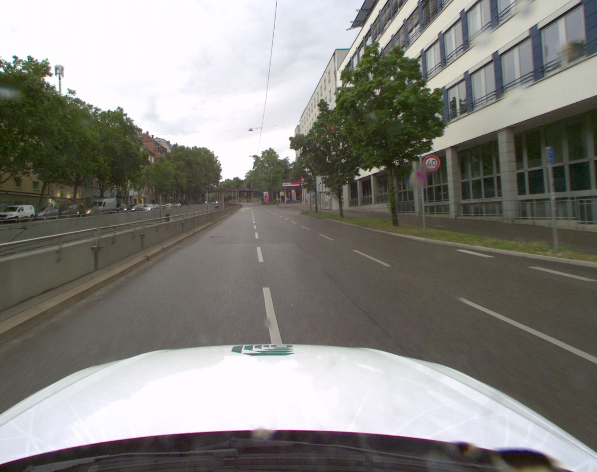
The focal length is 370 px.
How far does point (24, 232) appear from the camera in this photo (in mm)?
18808

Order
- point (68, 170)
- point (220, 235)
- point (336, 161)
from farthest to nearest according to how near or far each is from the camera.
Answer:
point (68, 170), point (336, 161), point (220, 235)

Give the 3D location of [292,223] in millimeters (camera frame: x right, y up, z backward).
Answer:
(-624, 914, -26814)

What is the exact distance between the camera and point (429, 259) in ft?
33.2

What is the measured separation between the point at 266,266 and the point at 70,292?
439cm

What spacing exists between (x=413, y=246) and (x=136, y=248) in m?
8.78

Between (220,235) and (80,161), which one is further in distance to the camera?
(80,161)

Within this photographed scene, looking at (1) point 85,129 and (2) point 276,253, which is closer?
(2) point 276,253

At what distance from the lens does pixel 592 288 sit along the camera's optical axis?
6.93m

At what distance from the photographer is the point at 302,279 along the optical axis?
24.8 feet

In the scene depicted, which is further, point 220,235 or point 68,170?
point 68,170

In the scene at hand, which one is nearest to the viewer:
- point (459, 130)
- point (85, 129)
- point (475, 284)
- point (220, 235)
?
point (475, 284)

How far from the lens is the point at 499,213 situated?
2054 cm

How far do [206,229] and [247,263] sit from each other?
13.2 meters

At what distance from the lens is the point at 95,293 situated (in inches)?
243

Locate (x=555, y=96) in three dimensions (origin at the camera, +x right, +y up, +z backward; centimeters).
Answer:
(1030, 565, -1607)

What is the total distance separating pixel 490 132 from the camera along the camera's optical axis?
20230 millimetres

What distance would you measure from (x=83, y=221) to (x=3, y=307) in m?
24.8

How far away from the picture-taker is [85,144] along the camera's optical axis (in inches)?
1812

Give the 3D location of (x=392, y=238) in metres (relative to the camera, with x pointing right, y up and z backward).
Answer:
(3.63, -0.04, -15.60)

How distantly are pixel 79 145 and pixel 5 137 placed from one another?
13.3 metres

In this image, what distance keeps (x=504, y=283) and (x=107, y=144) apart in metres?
61.1

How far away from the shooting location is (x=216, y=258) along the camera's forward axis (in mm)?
10307
